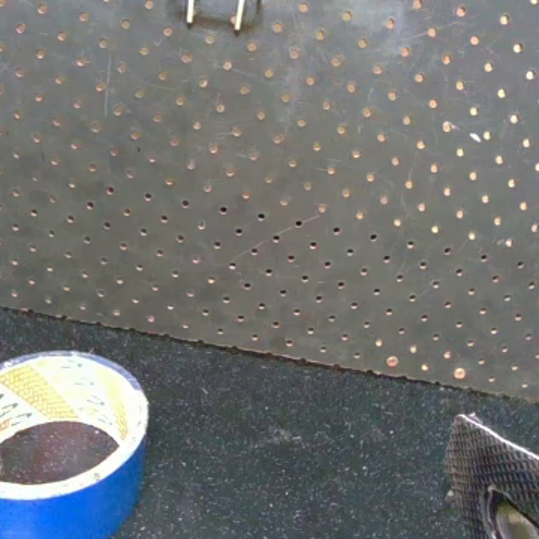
### Would lining up on the tape roll mean heading right?
Options: No | Yes
No

### depth from camera for the tape roll
Options: 75 mm | 264 mm | 114 mm | 173 mm
264 mm

